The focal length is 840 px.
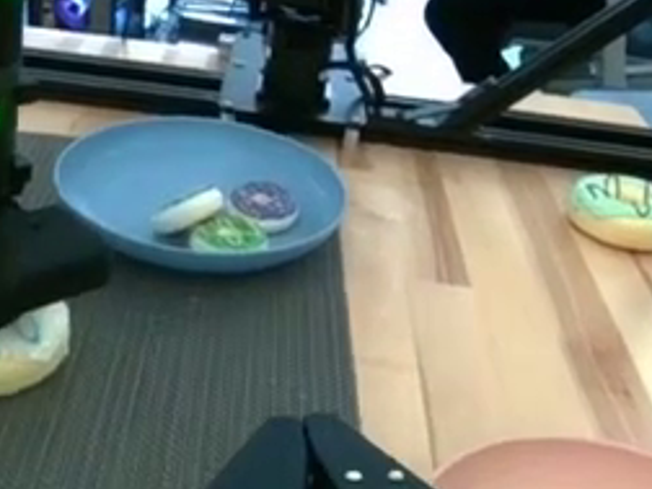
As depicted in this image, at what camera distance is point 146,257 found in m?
0.510

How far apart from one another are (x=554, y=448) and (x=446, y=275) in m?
0.197

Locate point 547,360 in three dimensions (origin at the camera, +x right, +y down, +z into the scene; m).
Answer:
(0.130, 0.071, 0.515)

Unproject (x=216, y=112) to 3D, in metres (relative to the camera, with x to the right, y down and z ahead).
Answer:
(-0.102, -0.118, 0.766)

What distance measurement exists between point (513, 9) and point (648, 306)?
7.229 feet

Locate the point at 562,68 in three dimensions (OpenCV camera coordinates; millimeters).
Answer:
(196, -146, 747)

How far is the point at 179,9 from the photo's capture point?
3.362 m

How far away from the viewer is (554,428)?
1.510 feet

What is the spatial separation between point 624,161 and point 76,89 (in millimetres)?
499

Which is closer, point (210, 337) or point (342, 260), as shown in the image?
point (210, 337)

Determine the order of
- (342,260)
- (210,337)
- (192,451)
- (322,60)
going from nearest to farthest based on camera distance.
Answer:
(192,451), (210,337), (342,260), (322,60)

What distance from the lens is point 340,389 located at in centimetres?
45.5

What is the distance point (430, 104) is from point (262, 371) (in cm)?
42.2

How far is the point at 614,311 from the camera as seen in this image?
582 mm

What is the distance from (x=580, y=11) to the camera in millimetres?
2605

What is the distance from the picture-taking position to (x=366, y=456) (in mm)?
90

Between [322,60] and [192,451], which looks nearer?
[192,451]

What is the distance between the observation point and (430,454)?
16.65 inches

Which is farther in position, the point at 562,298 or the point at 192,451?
the point at 562,298

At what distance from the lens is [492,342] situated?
52.2 centimetres

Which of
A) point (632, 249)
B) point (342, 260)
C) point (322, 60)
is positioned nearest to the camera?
point (342, 260)

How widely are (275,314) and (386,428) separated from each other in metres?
0.109

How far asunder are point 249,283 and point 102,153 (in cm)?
17.3
